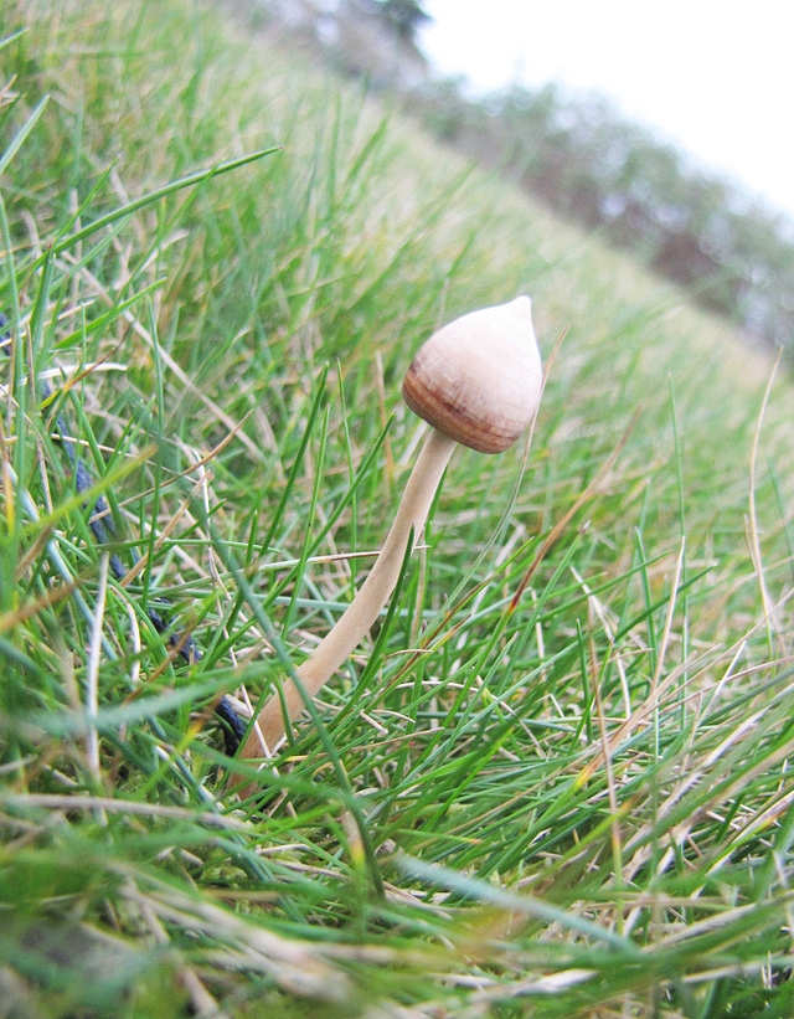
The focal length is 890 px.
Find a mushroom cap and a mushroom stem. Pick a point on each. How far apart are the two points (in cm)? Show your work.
Mushroom cap: pixel (479, 377), depth ≈ 7.9 cm
Mushroom stem: pixel (359, 605), depth ≈ 8.6 cm
Offset across the image ≈ 2.3 cm
Depth offset = 8.6 - 7.9 = 0.7 cm
Straight-line distance = sqrt(offset across the image^2 + depth offset^2) = sqrt(2.3^2 + 0.7^2) = 2.4 cm
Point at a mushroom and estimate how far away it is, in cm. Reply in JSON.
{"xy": [455, 408], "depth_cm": 7.9}
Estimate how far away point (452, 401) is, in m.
0.079
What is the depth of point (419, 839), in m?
0.085
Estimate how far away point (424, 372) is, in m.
0.080
